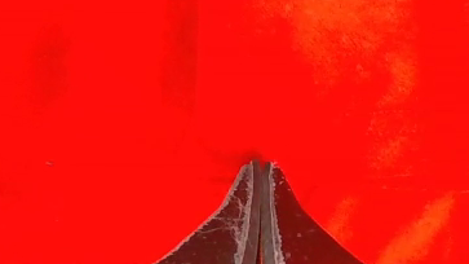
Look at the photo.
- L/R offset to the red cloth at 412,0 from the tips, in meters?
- 0.046 m to the right
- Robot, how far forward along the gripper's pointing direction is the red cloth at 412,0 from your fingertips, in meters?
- 0.043 m
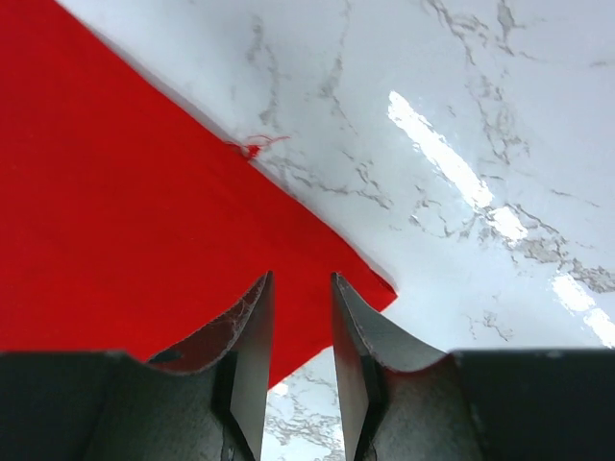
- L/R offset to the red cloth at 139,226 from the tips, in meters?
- 0.078 m to the left
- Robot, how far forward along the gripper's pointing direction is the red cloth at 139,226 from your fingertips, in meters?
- 0.039 m
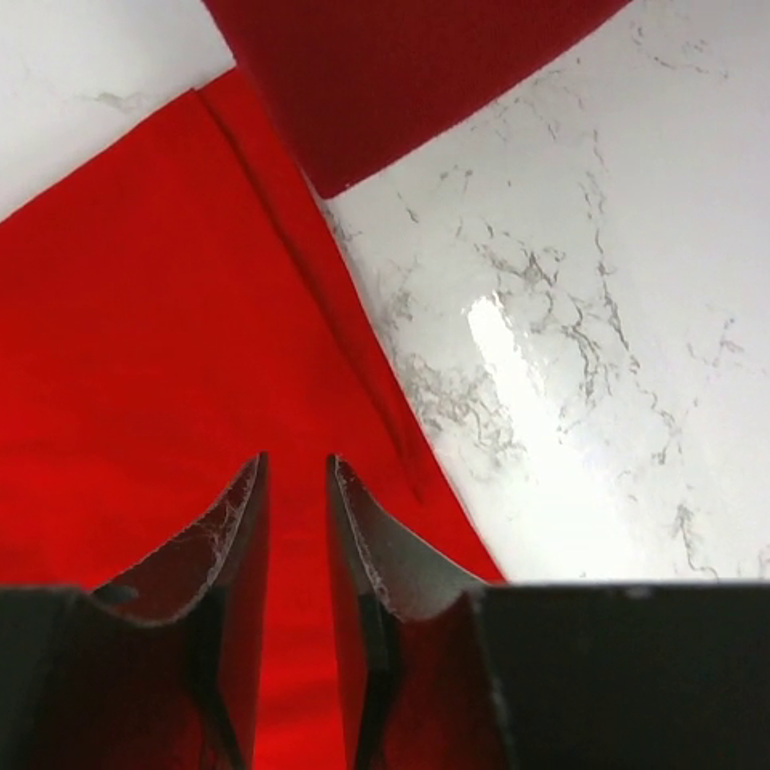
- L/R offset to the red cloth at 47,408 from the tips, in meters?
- 0.079 m to the left
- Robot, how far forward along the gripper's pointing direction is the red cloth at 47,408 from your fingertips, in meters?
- 0.042 m
